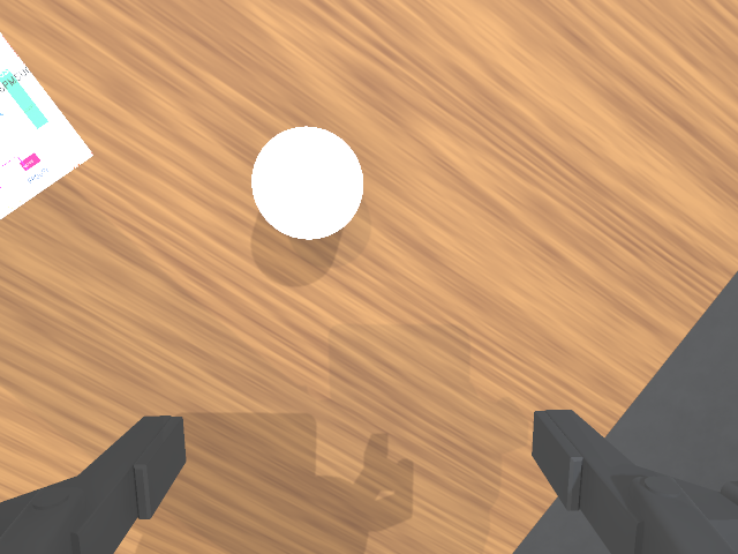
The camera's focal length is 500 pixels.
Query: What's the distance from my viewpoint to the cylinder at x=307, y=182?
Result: I'd estimate 181 millimetres.
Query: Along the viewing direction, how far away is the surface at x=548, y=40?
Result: The camera is 232 millimetres from the surface at x=548, y=40.
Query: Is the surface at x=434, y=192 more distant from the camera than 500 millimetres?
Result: no
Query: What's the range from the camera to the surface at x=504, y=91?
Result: I'd say 236 millimetres.
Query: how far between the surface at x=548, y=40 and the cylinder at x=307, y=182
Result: Estimated: 139 millimetres.
